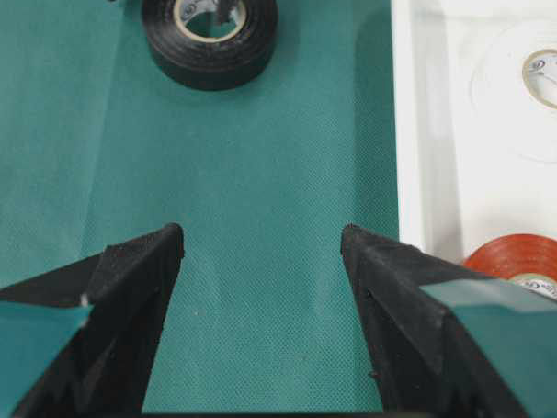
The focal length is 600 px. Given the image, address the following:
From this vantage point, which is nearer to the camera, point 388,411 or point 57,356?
point 57,356

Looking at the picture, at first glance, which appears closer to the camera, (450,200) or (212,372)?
(212,372)

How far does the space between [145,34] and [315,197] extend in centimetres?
11.9

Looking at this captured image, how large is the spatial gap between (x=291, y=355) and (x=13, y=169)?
0.530ft

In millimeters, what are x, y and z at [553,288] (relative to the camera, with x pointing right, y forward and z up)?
(122, 263, -35)

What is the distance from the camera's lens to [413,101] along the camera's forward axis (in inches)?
10.65

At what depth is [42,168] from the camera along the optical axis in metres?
0.292

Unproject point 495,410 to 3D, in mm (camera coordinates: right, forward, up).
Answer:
(29, 78, -27)

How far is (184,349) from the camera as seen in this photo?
0.264 meters

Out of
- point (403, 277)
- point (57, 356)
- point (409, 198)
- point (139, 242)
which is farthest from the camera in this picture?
point (409, 198)

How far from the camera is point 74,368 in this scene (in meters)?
0.085

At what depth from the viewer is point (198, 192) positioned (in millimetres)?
293

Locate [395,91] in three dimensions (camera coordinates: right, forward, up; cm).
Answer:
(5.4, 27.4, 5.4)

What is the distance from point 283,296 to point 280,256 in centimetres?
1.9

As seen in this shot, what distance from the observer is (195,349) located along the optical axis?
265 millimetres

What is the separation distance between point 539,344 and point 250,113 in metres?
0.245

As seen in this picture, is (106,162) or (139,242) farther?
(106,162)

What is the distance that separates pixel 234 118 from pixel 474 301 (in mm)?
229

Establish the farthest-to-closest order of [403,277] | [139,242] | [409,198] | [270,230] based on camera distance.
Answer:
[270,230], [409,198], [139,242], [403,277]

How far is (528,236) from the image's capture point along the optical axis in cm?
27.2

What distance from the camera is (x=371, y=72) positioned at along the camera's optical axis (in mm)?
324

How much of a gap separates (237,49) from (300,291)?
0.411ft

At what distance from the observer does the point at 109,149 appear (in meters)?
0.298
